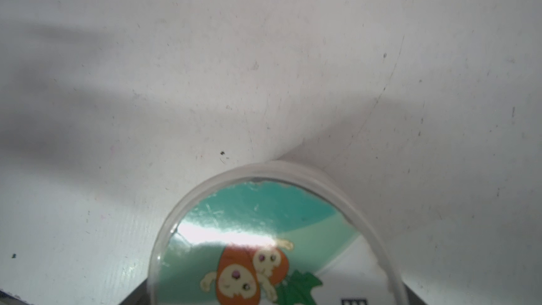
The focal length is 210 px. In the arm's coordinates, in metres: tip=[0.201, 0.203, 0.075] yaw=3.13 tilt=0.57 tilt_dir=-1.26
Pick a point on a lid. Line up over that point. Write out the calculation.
Lid: pixel (270, 256)
Where the gripper would land: (264, 270)
Offset right in the image ~ 0.007 m
Offset up in the image ~ 0.019 m
Image right, in the arm's axes = (cos(yaw), sin(yaw)) = (cos(3.13), sin(3.13)) = (-1.000, 0.012)
Image up, in the arm's axes = (-sin(yaw), cos(yaw)) = (-0.012, -1.000)
Move = offset right * image right + offset up * image up = 0.007 * (-1.000, 0.012) + 0.019 * (-0.012, -1.000) = (-0.007, -0.019) m
New position = tip + move = (0.201, 0.203) + (-0.007, -0.019) = (0.194, 0.184) m
Length of the move = sqrt((-0.007)**2 + (-0.019)**2) = 0.02025 m
Lined up already (within 0.02 m)? 0.02025 >= 0.02, so no
